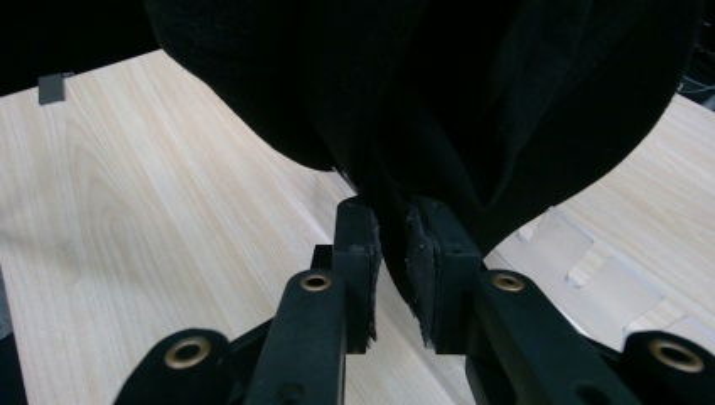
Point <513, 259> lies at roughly 0.250 m from the camera.
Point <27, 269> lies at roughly 0.245 m from the camera.
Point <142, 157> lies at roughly 0.308 m from the camera.
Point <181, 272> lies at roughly 0.248 m from the camera.
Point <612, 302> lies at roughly 0.201 m from the camera.
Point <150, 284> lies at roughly 0.242 m from the camera.
